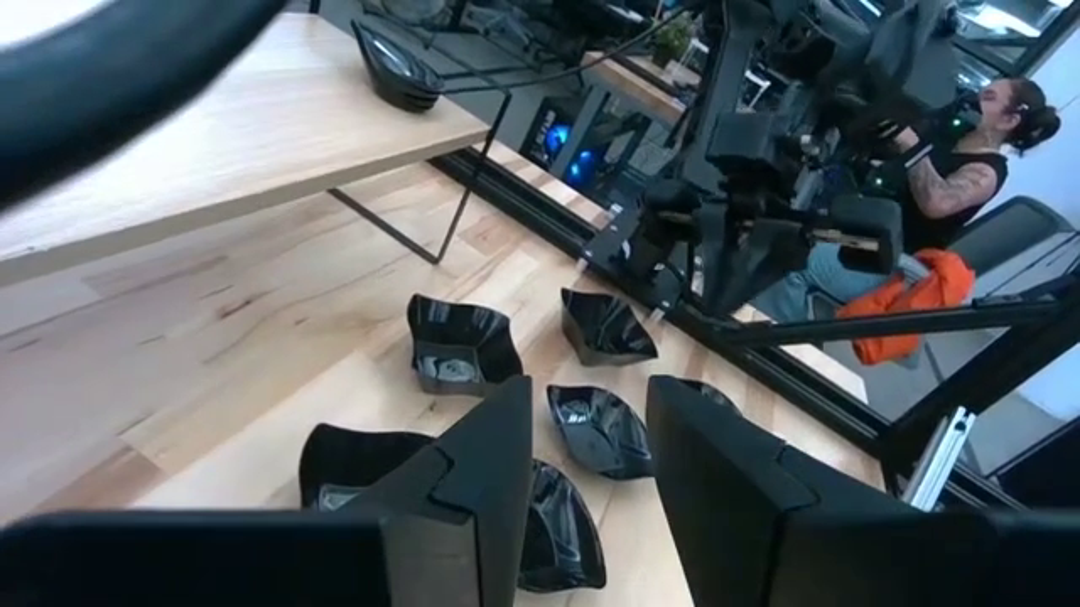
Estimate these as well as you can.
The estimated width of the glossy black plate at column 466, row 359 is 3 in.
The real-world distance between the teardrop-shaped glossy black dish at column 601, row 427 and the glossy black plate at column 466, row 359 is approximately 5 in.
